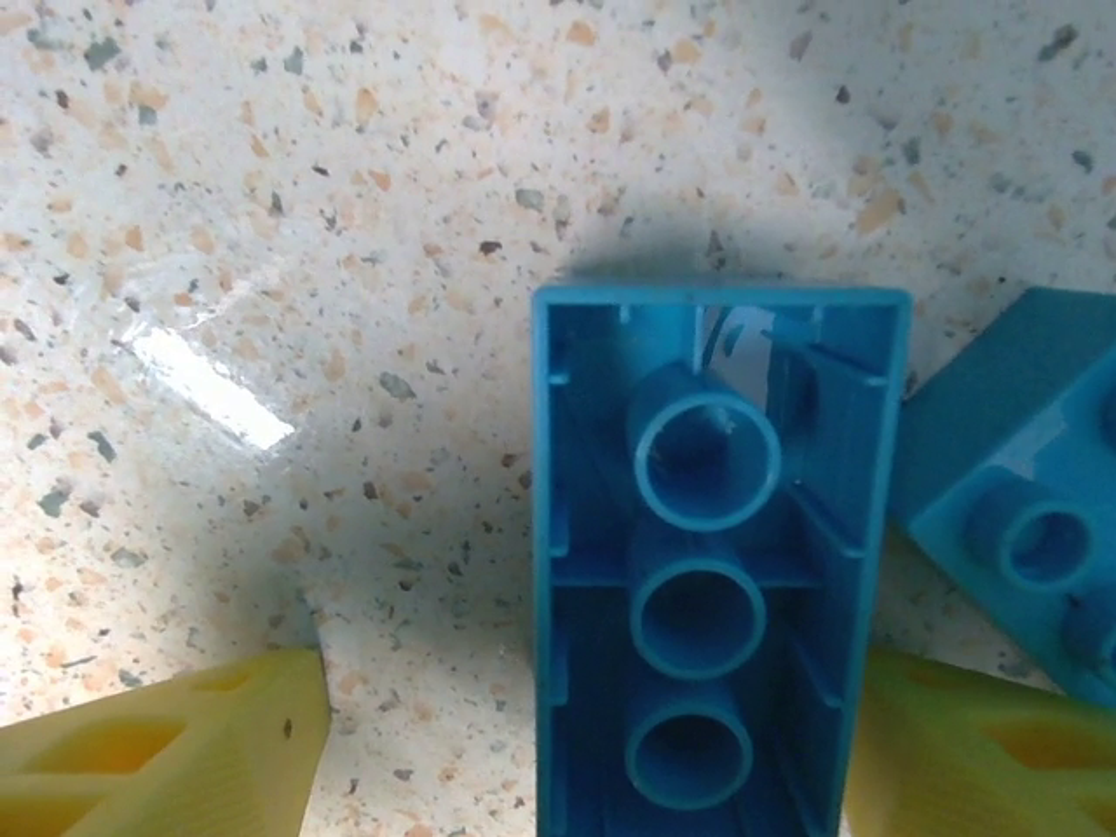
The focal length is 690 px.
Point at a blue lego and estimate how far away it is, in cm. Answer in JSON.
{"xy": [715, 422], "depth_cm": 7.4}
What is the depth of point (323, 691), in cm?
9.3
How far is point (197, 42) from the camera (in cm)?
7.3
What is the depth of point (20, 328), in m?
0.081
